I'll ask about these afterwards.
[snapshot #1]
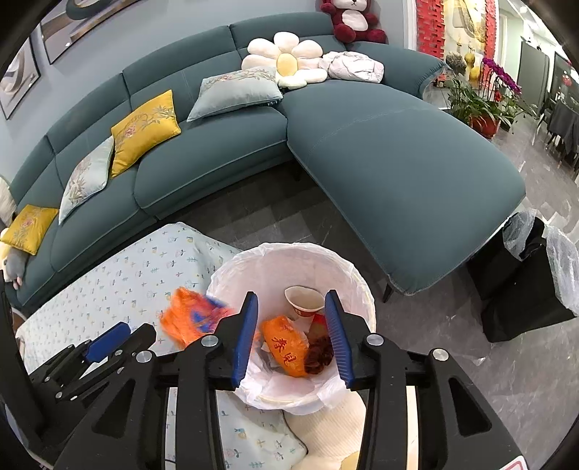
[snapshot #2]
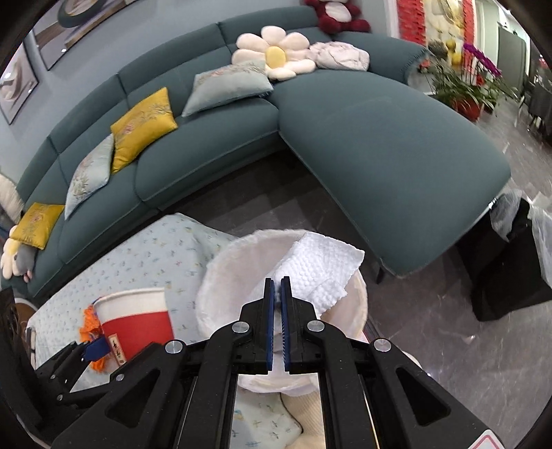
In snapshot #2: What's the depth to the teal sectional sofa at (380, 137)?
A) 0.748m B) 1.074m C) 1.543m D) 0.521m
D) 0.521m

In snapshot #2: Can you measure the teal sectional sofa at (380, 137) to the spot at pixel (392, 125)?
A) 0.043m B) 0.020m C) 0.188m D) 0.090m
D) 0.090m

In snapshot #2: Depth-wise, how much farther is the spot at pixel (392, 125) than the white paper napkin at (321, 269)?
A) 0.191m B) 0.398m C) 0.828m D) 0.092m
B) 0.398m

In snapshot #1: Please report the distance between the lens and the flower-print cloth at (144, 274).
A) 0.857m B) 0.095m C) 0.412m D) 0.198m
C) 0.412m

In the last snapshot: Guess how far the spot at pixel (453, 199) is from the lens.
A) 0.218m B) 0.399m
B) 0.399m

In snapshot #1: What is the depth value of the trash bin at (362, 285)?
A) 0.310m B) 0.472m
A) 0.310m

